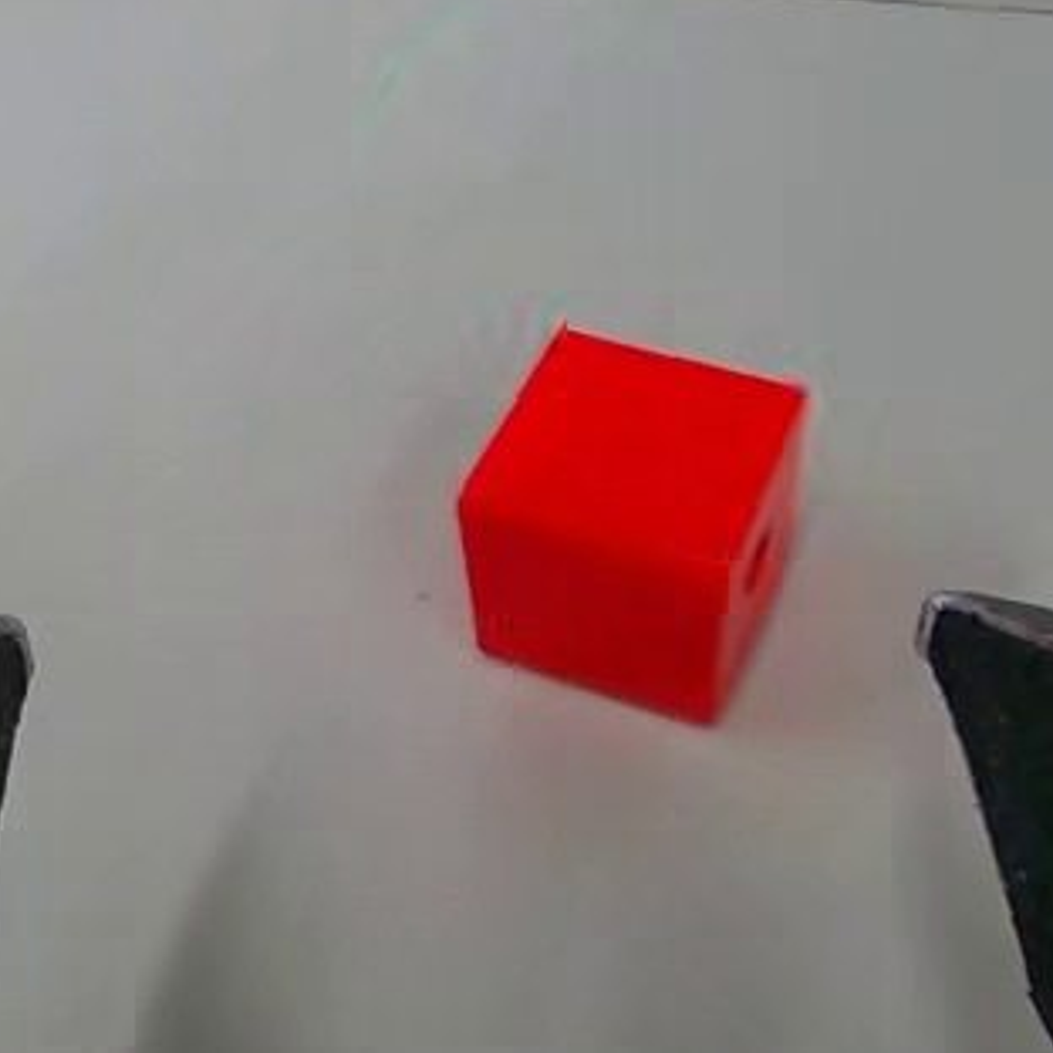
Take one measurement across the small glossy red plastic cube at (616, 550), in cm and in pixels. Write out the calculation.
Physical size ≈ 3.7 cm
Endpoints: (576, 686), (675, 356)
Apparent size = √((675 - 576)² + (686 - 356)²) = 345 px
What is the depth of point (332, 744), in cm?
14.8
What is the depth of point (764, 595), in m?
0.143
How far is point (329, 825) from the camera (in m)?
0.141
